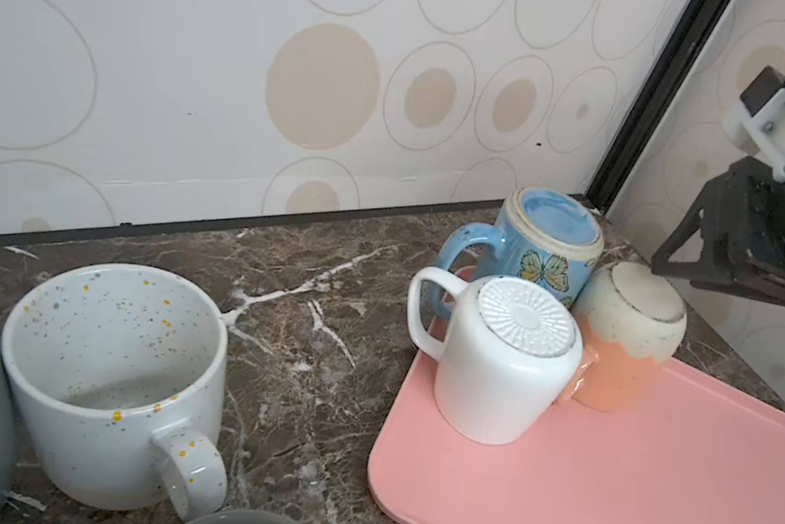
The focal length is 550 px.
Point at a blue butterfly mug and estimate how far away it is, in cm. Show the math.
Pixel: (539, 244)
Edge pixels: (477, 223), (598, 260)
Apparent size = √((598 − 477)² + (260 − 223)²) = 127 px
Real size ≈ 9.4 cm
Depth = focal length × real size / apparent size = 550 × 9.4 / 127 = 40.7 cm
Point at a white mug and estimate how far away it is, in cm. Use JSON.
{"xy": [117, 335], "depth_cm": 29.9}
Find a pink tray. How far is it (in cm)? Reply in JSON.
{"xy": [657, 514], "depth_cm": 41.6}
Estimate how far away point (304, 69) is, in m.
0.457
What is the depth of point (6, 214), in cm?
40.4
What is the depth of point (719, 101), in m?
0.652
